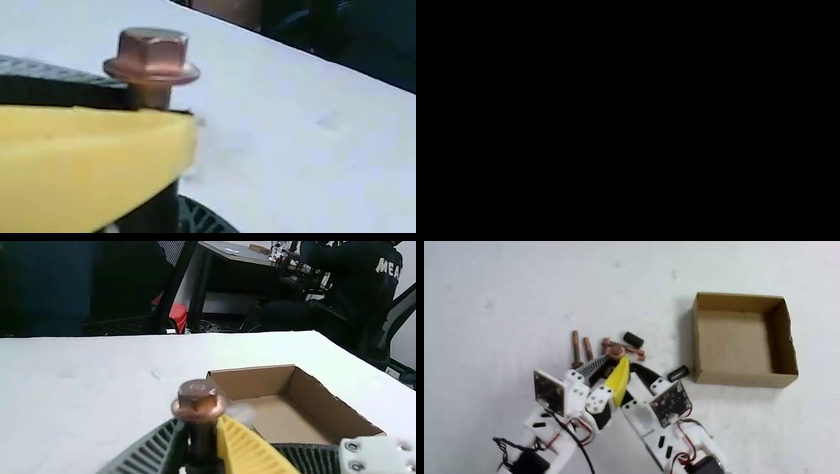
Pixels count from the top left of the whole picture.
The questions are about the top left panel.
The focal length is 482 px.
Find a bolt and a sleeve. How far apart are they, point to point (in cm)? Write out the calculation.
Bolt: pixel (151, 58), depth: about 10.6 cm
Sleeve: pixel (147, 221), depth: about 11.6 cm
Gap in the image plane: about 3.8 cm
Depth gap = 11.6 - 10.6 = 1.0 cm
Distance = sqrt(gap in the image plane^2 + depth gap^2) = sqrt(3.8^2 + 1.0^2) = 3.9 cm
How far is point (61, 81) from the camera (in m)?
0.11
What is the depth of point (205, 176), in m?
0.33
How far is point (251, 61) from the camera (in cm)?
48.6
